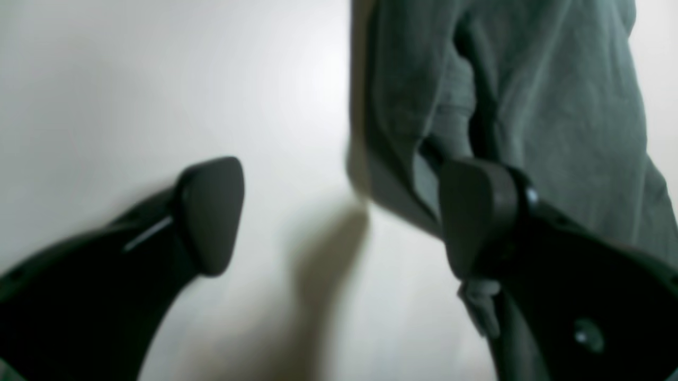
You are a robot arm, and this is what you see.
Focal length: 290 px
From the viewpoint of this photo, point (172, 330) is 11.5 cm away.
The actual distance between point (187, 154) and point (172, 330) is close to 7.1 cm.
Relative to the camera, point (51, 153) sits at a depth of 9.6 cm.
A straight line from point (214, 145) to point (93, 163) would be 4.1 cm long.
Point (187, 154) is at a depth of 11.3 cm.
